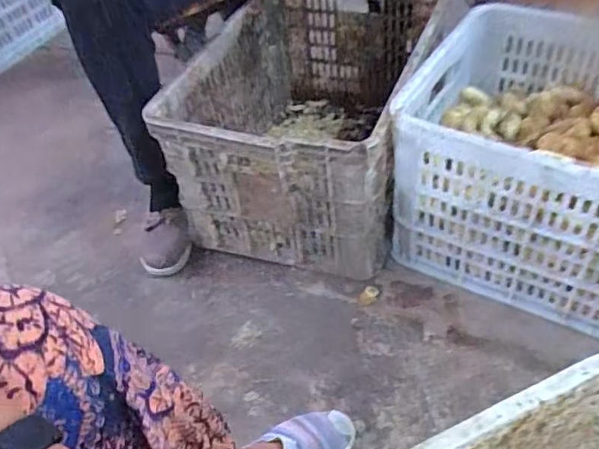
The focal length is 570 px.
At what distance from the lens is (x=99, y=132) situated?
4.217 ft

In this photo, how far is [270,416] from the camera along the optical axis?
78.0 centimetres

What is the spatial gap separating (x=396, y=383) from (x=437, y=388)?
0.057 meters

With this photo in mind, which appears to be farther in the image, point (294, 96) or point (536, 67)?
point (294, 96)

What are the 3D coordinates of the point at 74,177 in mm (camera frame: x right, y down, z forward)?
(-463, -93, 1222)

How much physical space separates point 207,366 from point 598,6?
0.905 metres

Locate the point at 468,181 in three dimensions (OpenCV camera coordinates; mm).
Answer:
(231, -56, 782)

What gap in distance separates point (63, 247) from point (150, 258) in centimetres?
20.1

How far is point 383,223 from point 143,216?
423mm

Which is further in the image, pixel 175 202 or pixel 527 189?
pixel 175 202

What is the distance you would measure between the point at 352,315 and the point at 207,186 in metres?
0.300

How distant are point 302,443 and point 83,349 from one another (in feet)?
1.300

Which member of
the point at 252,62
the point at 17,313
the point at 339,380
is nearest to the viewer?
the point at 17,313

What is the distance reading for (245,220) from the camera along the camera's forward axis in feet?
3.076

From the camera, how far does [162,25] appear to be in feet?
3.581

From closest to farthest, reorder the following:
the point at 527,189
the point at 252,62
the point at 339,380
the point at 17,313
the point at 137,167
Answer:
1. the point at 17,313
2. the point at 527,189
3. the point at 339,380
4. the point at 137,167
5. the point at 252,62

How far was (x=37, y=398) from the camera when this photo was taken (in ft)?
1.131

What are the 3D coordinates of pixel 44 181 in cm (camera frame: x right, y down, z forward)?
(-52.5, -8.4, 122.1)

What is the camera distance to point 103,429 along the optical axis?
396 mm

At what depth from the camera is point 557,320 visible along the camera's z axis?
0.835m

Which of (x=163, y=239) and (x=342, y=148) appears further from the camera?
(x=163, y=239)

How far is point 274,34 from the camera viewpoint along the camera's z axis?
120.1 cm

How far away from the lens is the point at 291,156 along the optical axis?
773mm
